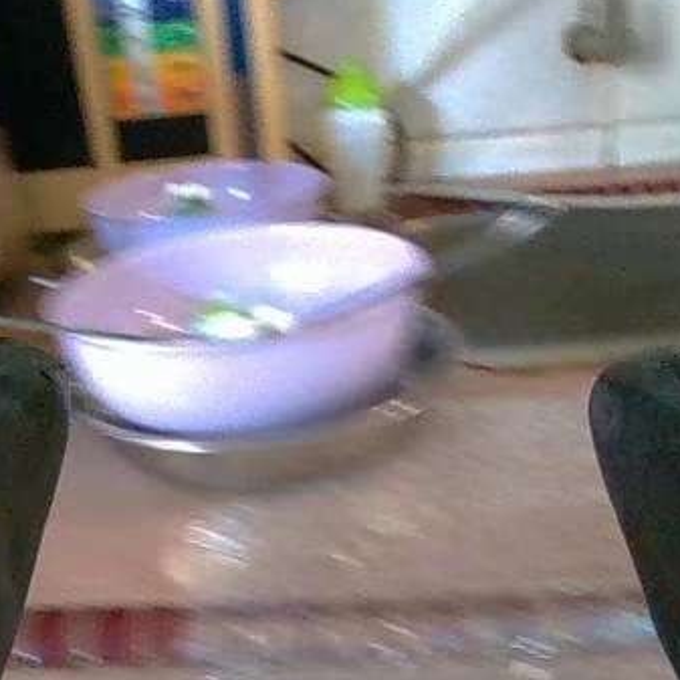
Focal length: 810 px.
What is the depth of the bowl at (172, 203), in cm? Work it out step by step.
Real span ≈ 14.7 cm
Edge pixels: (87, 218), (326, 177)
Span in the image = √((326 − 87)² + (218 − 177)²) = 242 px
Distance from the camera = focal length × real span ÷ span in the image = 810 × 14.7 ÷ 242 = 49.2 cm
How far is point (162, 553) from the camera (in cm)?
27.3
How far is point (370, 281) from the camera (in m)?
0.351
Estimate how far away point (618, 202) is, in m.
0.643
